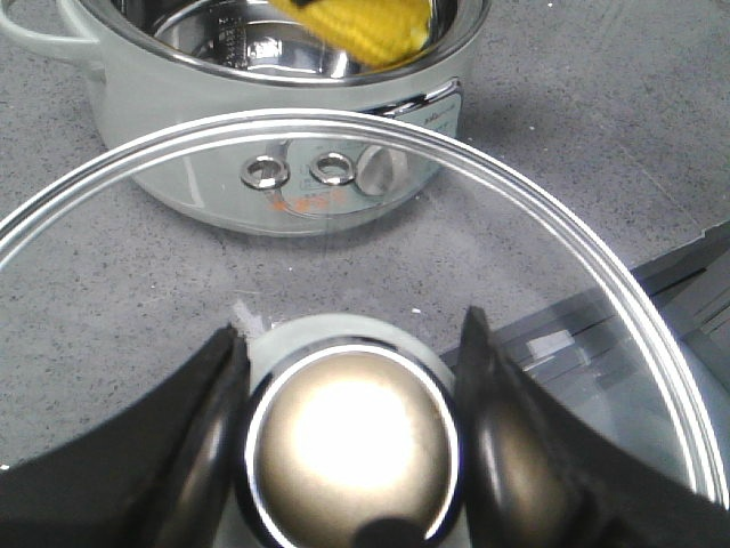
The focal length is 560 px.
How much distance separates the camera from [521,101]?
1.616ft

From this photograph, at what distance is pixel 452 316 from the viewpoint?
355 mm

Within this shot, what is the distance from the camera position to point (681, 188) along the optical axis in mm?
453

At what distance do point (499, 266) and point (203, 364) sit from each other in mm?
310

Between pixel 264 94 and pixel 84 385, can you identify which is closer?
pixel 264 94

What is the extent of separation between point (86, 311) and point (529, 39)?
462 mm

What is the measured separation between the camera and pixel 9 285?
1.060 feet

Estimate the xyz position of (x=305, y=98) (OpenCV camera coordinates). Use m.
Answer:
(-0.029, -0.070, 0.263)

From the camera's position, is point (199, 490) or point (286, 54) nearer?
point (199, 490)

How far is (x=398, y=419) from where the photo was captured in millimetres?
101

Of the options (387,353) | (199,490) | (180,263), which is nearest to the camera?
(199,490)

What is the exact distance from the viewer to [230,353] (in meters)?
0.105

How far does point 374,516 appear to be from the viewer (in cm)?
9.4

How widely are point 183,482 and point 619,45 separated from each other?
0.612 m

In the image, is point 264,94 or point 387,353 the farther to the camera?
point 264,94

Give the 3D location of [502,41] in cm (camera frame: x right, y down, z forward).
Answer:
(13.2, -19.9, 54.2)

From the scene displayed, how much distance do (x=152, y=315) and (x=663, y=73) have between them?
51.3 centimetres

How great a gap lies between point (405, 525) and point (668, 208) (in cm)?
42.1

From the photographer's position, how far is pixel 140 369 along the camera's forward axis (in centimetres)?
30.5

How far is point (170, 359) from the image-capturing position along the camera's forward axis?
311 mm

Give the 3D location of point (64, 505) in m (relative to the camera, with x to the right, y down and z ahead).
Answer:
(-0.033, 0.028, 0.061)

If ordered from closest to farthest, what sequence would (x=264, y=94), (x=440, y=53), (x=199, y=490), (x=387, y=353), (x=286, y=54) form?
(x=199, y=490), (x=387, y=353), (x=264, y=94), (x=440, y=53), (x=286, y=54)

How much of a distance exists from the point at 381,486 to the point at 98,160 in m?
0.130
